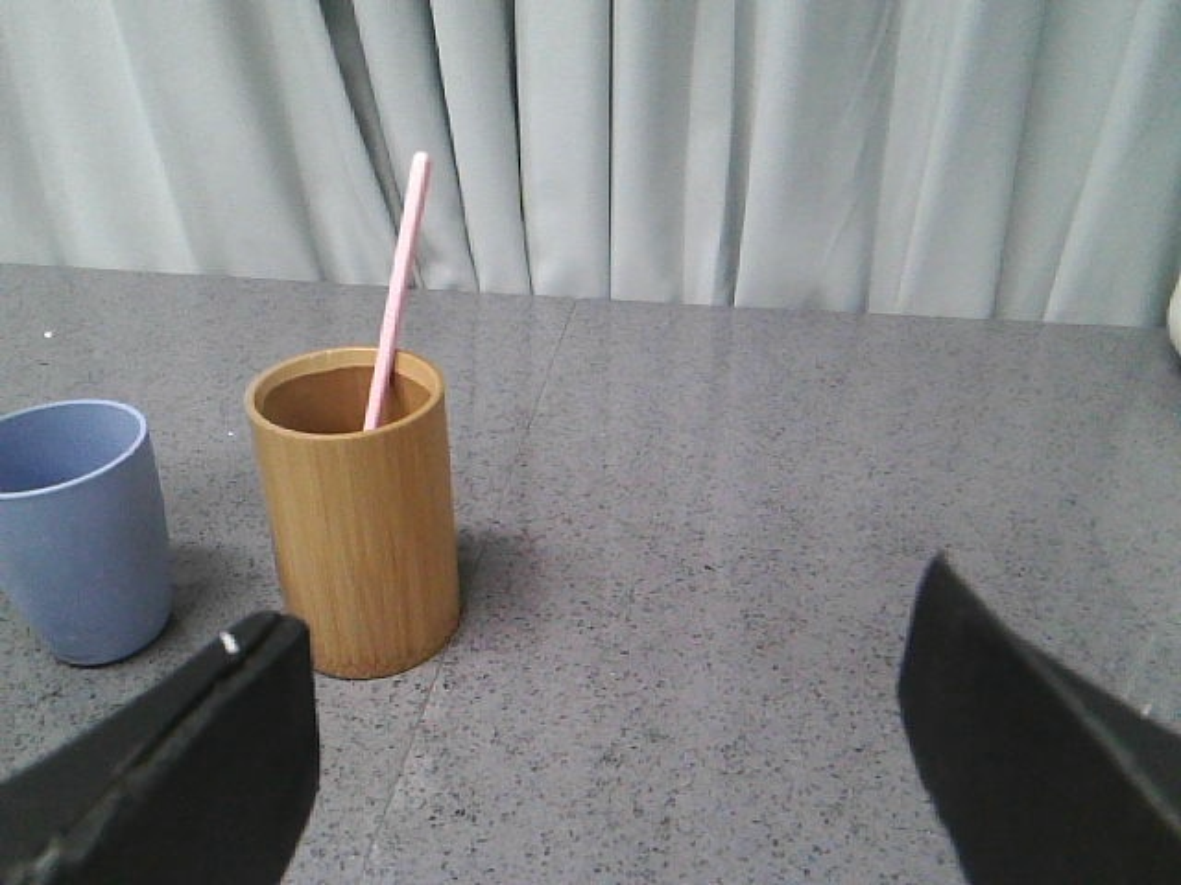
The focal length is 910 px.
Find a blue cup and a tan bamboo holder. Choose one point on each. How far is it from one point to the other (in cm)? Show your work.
Blue cup: at (83, 533), depth ~ 37.8 cm
Tan bamboo holder: at (358, 498), depth ~ 36.8 cm
Offset across the image ~ 11.6 cm
Depth offset = 37.8 - 36.8 = 1.0 cm
Total distance = sqrt(offset across the image**2 + depth offset**2) = sqrt(11.6**2 + 1.0**2) = 11.6 cm
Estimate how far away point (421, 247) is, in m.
0.807
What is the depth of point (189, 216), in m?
0.822
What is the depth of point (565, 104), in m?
0.726
